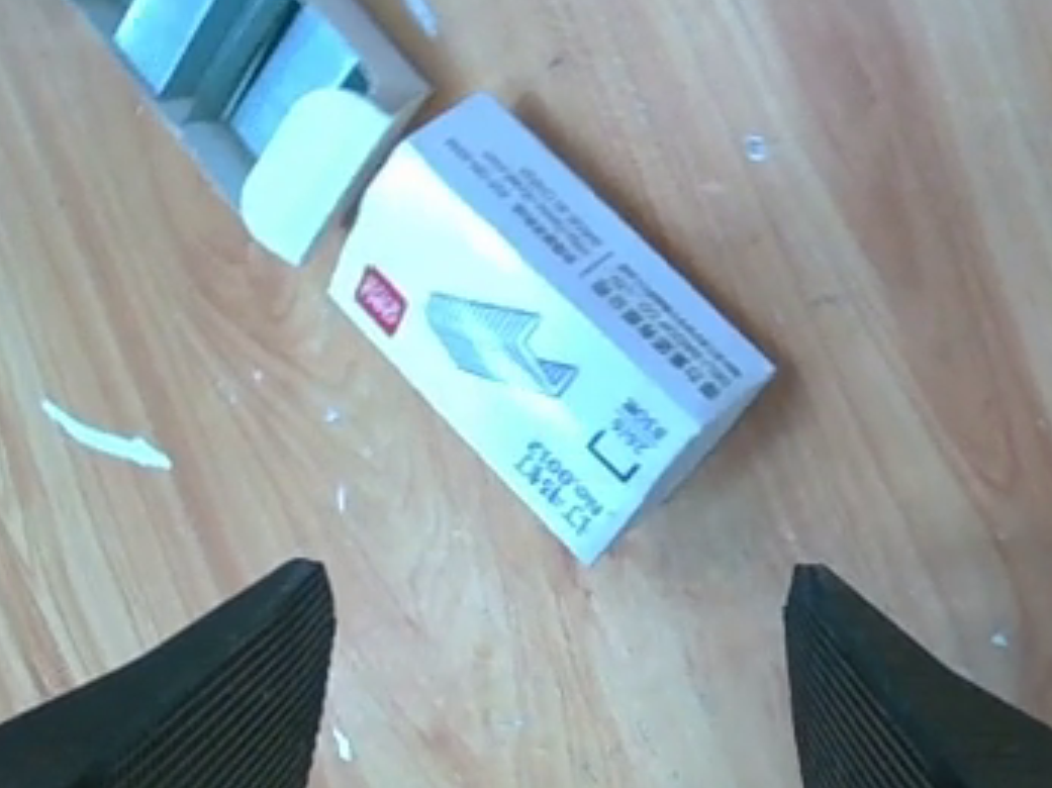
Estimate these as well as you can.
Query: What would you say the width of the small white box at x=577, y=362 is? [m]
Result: 0.036
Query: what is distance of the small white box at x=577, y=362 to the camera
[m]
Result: 0.163
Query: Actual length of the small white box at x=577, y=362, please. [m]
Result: 0.055
